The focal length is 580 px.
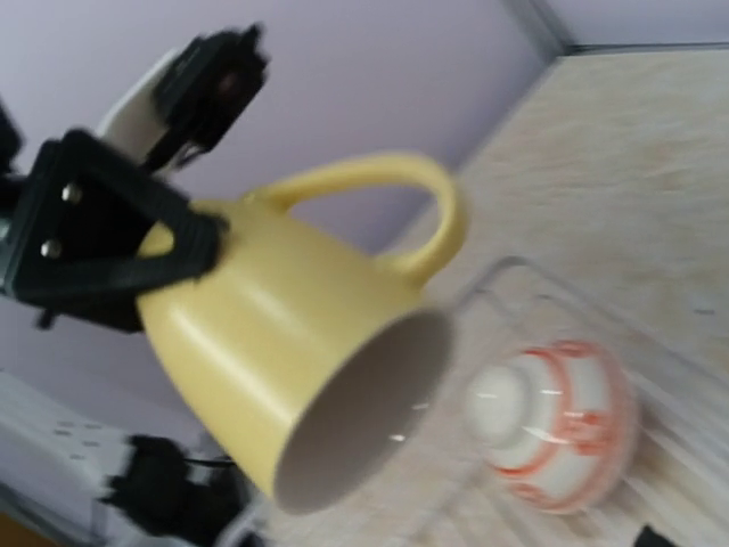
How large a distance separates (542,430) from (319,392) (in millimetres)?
219

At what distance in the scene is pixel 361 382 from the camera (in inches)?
7.27

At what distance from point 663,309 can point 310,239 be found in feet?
1.106

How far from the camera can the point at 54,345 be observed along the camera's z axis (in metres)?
0.707

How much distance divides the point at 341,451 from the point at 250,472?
0.113ft

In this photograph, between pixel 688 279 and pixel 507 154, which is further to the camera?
pixel 507 154

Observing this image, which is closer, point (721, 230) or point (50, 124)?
point (721, 230)

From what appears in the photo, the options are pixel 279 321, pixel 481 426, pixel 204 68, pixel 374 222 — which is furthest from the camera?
pixel 374 222

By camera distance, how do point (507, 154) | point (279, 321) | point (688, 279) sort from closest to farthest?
1. point (279, 321)
2. point (688, 279)
3. point (507, 154)

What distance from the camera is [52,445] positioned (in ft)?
1.604

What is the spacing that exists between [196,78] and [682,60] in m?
0.569

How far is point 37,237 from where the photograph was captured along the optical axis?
181mm

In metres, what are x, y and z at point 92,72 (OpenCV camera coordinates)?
(-0.314, -0.238, 0.630)

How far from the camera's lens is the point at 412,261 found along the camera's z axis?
168 millimetres

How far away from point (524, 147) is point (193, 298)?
0.618 m

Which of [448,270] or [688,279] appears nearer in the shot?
[688,279]

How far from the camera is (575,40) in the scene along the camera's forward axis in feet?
2.572

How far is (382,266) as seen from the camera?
0.167m

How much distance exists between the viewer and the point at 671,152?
0.501 metres

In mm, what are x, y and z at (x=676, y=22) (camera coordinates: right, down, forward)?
(376, -299, 606)

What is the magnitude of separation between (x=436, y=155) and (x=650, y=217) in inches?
15.36

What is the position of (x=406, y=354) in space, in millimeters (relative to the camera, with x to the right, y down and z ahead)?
(15, 25, 181)

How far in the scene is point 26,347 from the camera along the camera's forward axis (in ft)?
2.280
